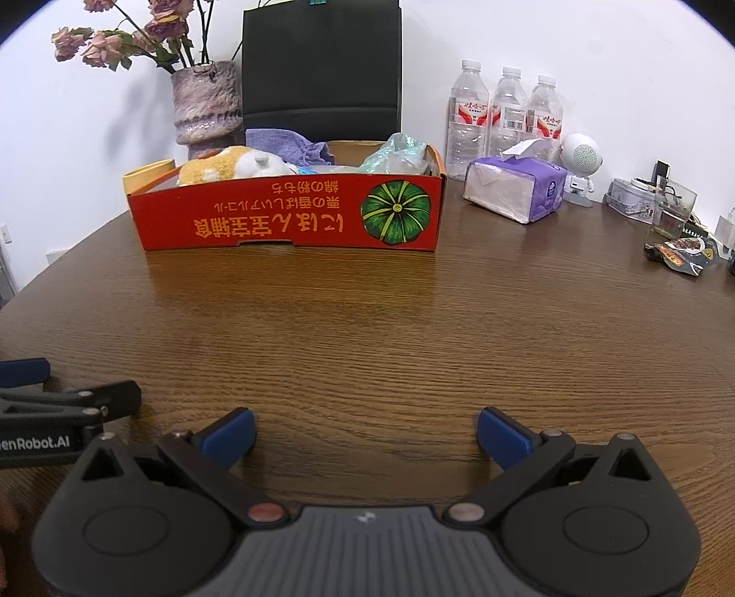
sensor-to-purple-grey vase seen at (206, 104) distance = 0.438 meters
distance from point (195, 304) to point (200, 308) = 0.009 meters
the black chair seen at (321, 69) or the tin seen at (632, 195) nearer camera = the black chair
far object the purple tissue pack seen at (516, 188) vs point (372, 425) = the purple tissue pack seen at (516, 188)
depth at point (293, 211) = 0.286 meters
